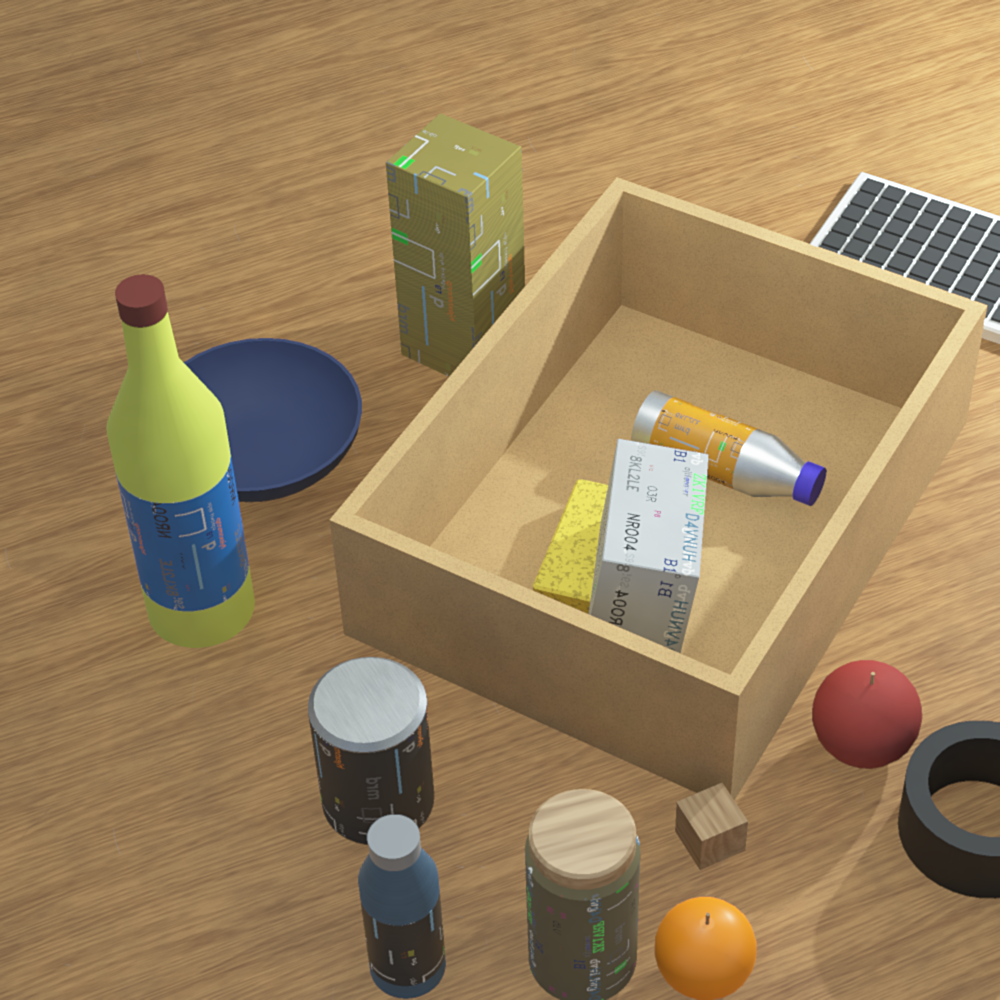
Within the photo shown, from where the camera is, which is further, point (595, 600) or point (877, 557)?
point (877, 557)

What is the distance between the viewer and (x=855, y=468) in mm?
1668

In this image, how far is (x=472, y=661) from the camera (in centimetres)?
151.5

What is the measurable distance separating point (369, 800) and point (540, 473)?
349mm

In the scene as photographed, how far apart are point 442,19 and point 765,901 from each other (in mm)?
969

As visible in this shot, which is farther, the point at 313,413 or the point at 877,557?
the point at 313,413

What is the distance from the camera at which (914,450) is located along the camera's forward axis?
1.573m

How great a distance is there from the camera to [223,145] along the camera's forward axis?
1.949 metres

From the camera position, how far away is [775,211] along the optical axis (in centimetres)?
187.0

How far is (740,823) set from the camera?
1.423 meters

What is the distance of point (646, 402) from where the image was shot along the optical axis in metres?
1.654

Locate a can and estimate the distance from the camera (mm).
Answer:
[371,745], 1379 mm

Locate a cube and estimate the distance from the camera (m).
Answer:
(711, 826), 1.422 m

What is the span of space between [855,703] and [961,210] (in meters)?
0.556

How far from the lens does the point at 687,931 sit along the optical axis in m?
1.346

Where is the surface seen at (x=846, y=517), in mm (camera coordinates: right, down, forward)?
(227, 11, 1479)

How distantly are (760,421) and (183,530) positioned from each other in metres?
0.467

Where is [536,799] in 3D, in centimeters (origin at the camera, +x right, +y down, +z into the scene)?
(2.4, 19.6, 148.0)

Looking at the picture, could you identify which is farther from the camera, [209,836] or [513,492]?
[513,492]
